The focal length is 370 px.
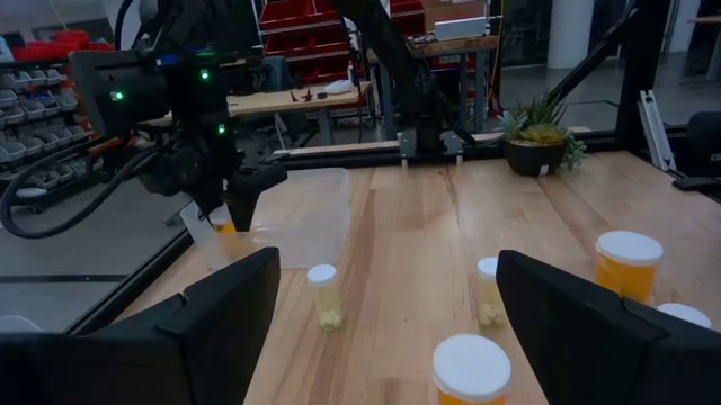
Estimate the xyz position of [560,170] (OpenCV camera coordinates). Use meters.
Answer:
(0.338, -0.061, 0.622)

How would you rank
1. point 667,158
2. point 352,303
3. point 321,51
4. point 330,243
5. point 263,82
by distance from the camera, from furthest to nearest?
point 321,51, point 263,82, point 667,158, point 330,243, point 352,303

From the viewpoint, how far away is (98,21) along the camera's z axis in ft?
12.842

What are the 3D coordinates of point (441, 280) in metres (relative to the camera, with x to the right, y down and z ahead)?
(0.084, 0.081, 0.395)

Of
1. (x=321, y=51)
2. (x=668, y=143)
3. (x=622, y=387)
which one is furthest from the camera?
(x=321, y=51)

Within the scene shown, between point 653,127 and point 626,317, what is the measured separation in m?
0.714

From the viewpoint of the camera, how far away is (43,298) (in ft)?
7.074

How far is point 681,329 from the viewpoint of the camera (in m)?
0.062

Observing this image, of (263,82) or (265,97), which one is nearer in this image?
(265,97)

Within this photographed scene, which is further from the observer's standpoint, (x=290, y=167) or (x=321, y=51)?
(x=321, y=51)

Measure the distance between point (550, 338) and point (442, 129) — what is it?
675 millimetres

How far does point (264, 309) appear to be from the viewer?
93 mm

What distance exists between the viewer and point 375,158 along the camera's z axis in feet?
2.489

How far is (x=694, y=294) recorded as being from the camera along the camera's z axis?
0.335 m

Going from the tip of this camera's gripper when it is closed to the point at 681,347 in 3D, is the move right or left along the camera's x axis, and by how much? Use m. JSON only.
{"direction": "right", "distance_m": 0.039}

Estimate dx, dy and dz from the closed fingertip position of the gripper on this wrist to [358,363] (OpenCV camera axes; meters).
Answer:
(-0.014, 0.115, 0.199)

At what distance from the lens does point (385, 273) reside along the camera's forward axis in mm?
418

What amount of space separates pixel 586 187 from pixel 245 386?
23.72 inches

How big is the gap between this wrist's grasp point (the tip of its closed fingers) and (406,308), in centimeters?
26.8

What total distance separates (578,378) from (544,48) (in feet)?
17.748

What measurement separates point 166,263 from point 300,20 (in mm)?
3336

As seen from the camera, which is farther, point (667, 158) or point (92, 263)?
point (92, 263)

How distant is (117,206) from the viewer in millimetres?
3352

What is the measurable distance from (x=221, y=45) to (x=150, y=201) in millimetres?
3500

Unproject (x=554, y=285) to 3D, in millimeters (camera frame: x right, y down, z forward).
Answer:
(43, 18, 81)

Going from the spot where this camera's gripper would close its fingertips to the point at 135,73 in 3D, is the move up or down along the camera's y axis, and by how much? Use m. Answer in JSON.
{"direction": "up", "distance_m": 0.137}

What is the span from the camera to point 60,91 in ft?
12.089
